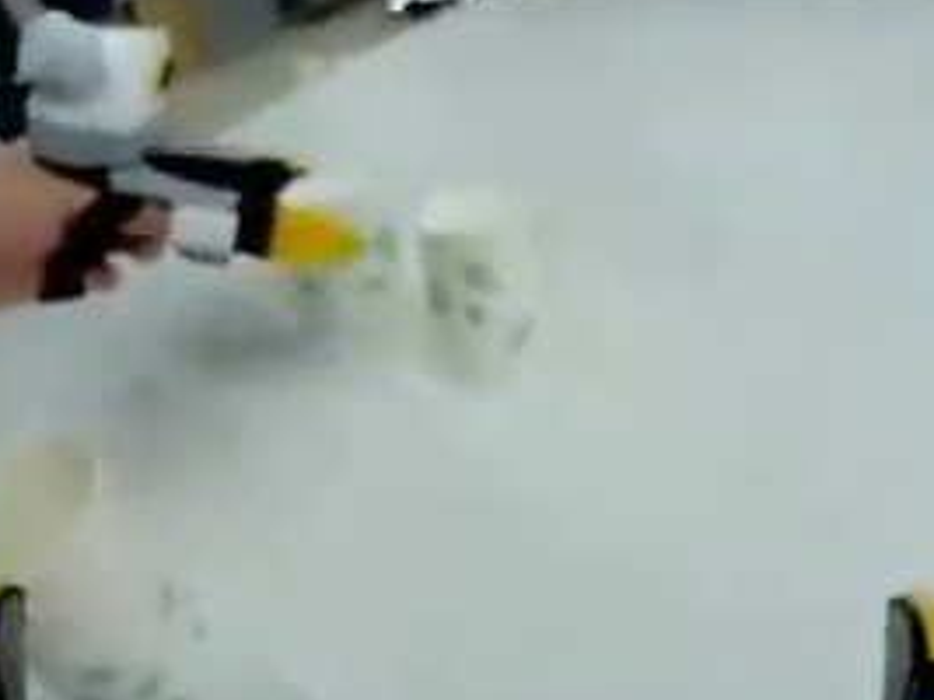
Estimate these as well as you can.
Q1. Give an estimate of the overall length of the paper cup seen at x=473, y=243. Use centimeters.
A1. 8.8

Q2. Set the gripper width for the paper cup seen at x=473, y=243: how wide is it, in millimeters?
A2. 52

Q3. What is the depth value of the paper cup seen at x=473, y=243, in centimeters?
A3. 32.4

